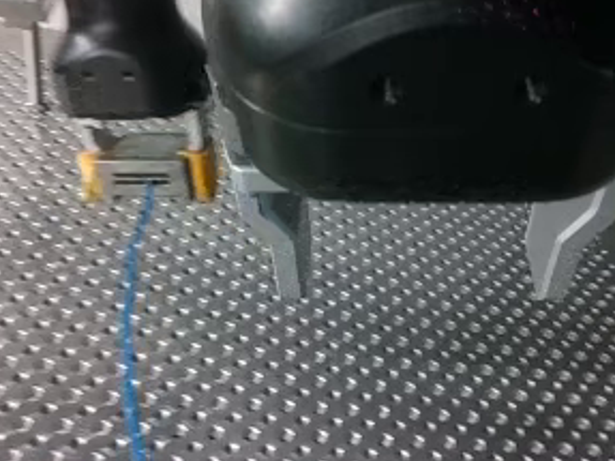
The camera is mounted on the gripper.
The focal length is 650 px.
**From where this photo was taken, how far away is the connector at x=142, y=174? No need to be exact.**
approx. 34 centimetres

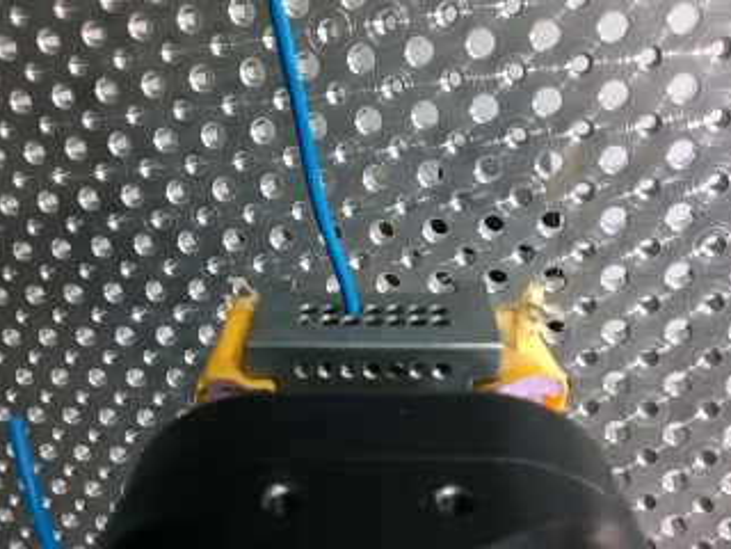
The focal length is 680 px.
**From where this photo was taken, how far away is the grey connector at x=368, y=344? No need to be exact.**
approx. 11 centimetres

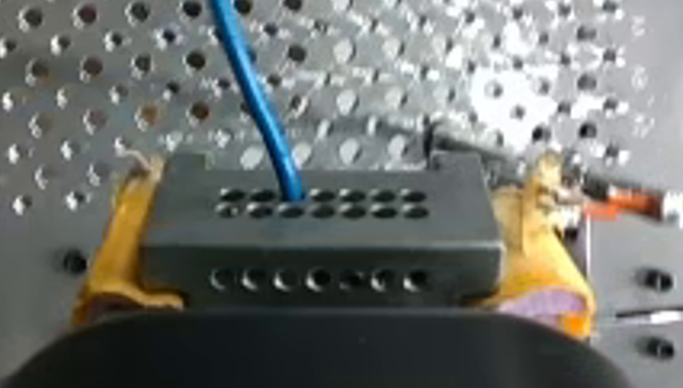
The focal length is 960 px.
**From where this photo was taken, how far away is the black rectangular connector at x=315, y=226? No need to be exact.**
approx. 12 centimetres

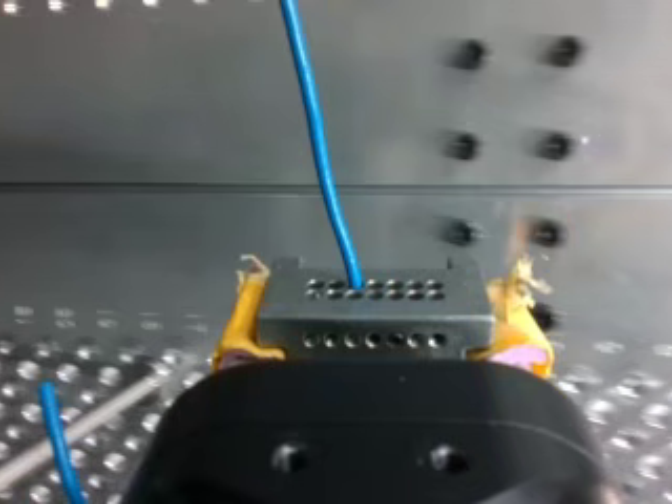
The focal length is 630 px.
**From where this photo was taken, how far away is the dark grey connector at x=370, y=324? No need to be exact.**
approx. 11 centimetres

